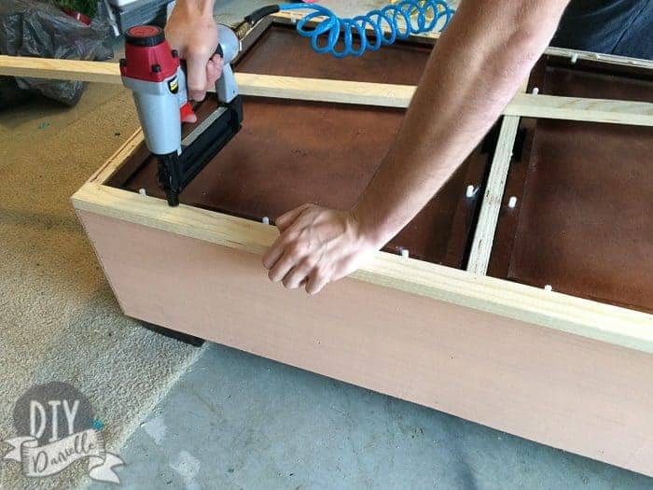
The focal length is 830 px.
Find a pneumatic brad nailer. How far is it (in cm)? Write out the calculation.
Pixel: (174, 105)
Opposite edges: (158, 27), (195, 175)
Span in pixels = √((195 - 158)² + (175 - 27)²) = 153 px
True span ≈ 21.0 cm
Distance from the camera = focal length · true span / span in pixels = 830 · 21.0 / 153 = 113.9 cm
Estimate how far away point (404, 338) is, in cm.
123.7
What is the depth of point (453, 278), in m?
1.111
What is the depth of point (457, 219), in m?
1.216
